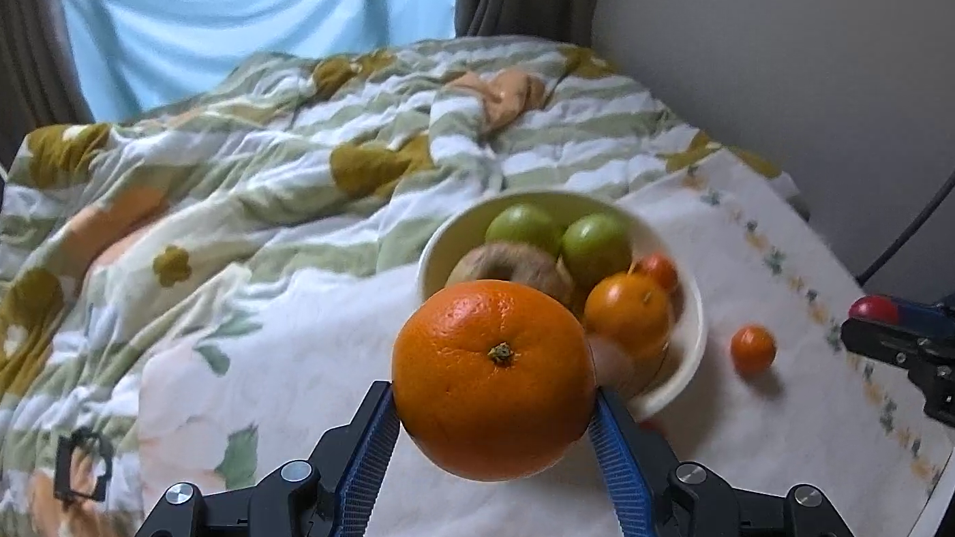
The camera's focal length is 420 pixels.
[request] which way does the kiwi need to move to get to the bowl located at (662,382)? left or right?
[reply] Right
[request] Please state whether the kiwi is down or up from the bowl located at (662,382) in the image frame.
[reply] Up
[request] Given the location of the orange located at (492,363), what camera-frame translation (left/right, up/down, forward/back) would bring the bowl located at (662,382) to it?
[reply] 10.8 centimeters to the left, 4.5 centimeters up and 15.3 centimeters back
